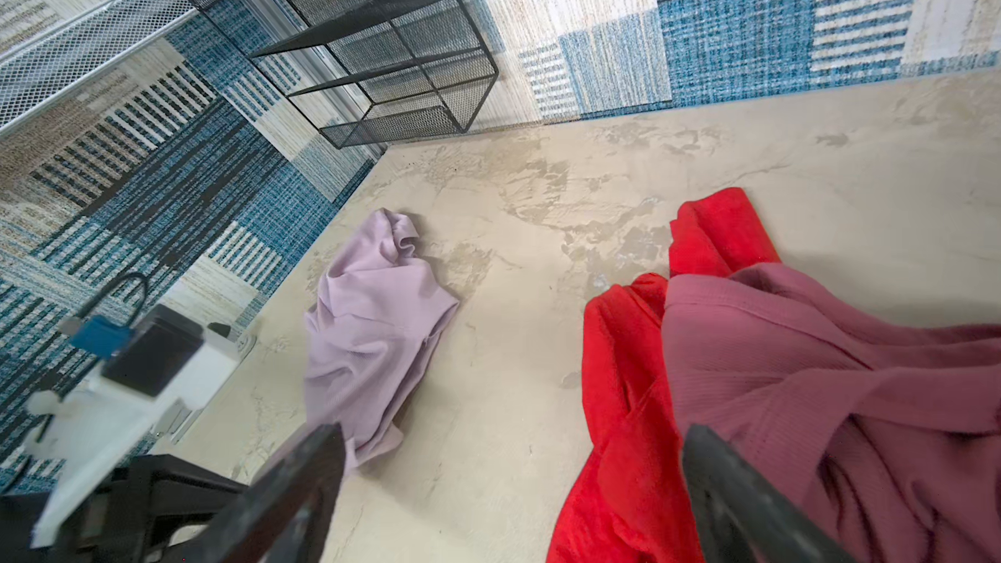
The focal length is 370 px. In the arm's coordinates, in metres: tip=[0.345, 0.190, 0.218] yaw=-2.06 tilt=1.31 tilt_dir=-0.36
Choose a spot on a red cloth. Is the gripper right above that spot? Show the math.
Red cloth: at (631, 505)
Going straight down, the gripper lands at: (637, 549)
Offset right in the picture ≈ 0.007 m
Offset up in the picture ≈ 0.010 m
Picture right, in the arm's axes = (cos(yaw), sin(yaw)) = (cos(-2.06), sin(-2.06)) = (-0.470, -0.883)
Picture up, in the arm's axes = (-sin(yaw), cos(yaw)) = (0.883, -0.470)
Move = offset right × picture right + offset up × picture up = 0.007 × (-0.470, -0.883) + 0.010 × (0.883, -0.470) = (0.006, -0.011) m
New position = tip + move = (0.345, 0.190) + (0.006, -0.011) = (0.351, 0.179) m
Length of the move = √(0.006² + (-0.011)²) = 0.013 m
Lined up (within 0.02 m)? 0.013 < 0.02, so yes
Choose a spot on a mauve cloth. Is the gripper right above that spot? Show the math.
Mauve cloth: at (893, 424)
Going straight down, the gripper lands at: (637, 549)
Offset right in the picture ≈ 0.117 m
Offset up in the picture ≈ 0.026 m
Picture right, in the arm's axes = (cos(yaw), sin(yaw)) = (cos(-2.06), sin(-2.06)) = (-0.470, -0.883)
Picture up, in the arm's axes = (-sin(yaw), cos(yaw)) = (0.883, -0.470)
Move = offset right × picture right + offset up × picture up = 0.117 × (-0.470, -0.883) + 0.026 × (0.883, -0.470) = (-0.032, -0.116) m
New position = tip + move = (0.345, 0.190) + (-0.032, -0.116) = (0.313, 0.074) m
Length of the move = √((-0.032)² + (-0.116)²) = 0.120 m
Lined up (within 0.02 m)? 0.120 ≥ 0.02, so no
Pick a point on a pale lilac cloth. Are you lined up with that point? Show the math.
Pale lilac cloth: at (380, 314)
Going straight down, the gripper lands at: (637, 549)
Offset right in the picture ≈ -0.274 m
Offset up in the picture ≈ 0.251 m
Picture right, in the arm's axes = (cos(yaw), sin(yaw)) = (cos(-2.06), sin(-2.06)) = (-0.470, -0.883)
Picture up, in the arm's axes = (-sin(yaw), cos(yaw)) = (0.883, -0.470)
Move = offset right × picture right + offset up × picture up = -0.274 × (-0.470, -0.883) + 0.251 × (0.883, -0.470) = (0.350, 0.124) m
New position = tip + move = (0.345, 0.190) + (0.350, 0.124) = (0.695, 0.314) m
Length of the move = √(0.350² + 0.124²) = 0.371 m
Lined up (within 0.02 m)? 0.371 ≥ 0.02, so no
